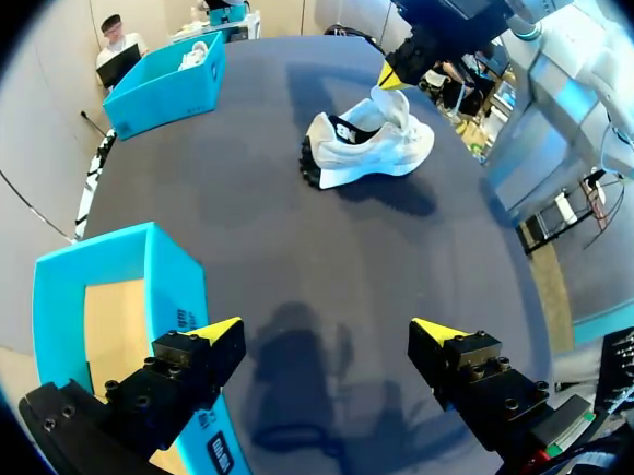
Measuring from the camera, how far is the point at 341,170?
0.37 meters

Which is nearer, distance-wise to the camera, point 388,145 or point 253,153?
point 388,145

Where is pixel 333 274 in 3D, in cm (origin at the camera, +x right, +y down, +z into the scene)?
(2.4, 5.4, 33.1)

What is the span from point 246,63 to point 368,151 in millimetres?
636

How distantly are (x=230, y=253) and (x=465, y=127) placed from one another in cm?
250.2

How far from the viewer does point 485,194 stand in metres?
0.43

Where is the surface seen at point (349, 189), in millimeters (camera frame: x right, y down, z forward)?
(56, -84, 396)

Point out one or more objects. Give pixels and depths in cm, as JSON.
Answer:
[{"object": "shoe", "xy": [364, 149], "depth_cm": 33.0}]

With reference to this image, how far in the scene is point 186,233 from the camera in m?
0.34

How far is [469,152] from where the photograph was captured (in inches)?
19.21

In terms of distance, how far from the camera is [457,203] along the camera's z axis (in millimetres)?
406

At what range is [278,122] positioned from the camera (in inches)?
18.27

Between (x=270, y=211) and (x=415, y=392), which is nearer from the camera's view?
(x=415, y=392)

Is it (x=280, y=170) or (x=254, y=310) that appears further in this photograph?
(x=280, y=170)

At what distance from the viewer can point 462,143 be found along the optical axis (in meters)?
0.50

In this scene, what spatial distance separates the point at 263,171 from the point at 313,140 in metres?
0.12

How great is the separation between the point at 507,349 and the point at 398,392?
0.24 m

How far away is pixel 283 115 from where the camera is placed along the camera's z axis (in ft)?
1.57
